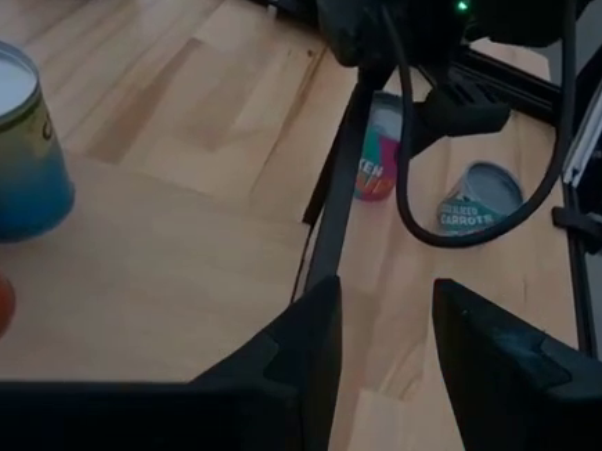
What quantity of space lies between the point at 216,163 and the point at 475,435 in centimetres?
37.6

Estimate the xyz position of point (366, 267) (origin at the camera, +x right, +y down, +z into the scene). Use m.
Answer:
(0.058, 0.037, 0.393)

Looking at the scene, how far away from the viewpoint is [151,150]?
421mm

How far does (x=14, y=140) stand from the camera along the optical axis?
24.1cm

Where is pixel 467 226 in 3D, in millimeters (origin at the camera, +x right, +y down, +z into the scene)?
(159, 1, 412)

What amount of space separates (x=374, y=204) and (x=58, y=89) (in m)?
0.313

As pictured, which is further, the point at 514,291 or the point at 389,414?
the point at 514,291

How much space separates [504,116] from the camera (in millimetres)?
300

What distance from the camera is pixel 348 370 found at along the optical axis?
0.337 m

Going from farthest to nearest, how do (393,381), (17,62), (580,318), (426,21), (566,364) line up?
1. (580,318)
2. (393,381)
3. (426,21)
4. (17,62)
5. (566,364)

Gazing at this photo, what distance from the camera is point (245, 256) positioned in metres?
0.325

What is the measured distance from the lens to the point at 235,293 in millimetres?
307

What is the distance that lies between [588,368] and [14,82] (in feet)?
0.938

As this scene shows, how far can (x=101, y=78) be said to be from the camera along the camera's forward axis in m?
0.460

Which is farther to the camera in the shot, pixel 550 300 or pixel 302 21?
pixel 302 21

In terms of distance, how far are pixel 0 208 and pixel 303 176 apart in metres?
0.244

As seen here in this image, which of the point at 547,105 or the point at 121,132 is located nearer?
the point at 121,132

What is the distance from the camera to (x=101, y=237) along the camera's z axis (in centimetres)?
31.2

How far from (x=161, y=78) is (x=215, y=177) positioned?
0.140 metres

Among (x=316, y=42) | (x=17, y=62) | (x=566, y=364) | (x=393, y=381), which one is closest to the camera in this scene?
(x=566, y=364)

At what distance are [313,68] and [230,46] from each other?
9.9 cm

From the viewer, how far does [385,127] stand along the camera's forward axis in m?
0.375

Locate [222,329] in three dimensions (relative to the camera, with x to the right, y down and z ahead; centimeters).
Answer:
(-4.9, 6.6, 29.1)
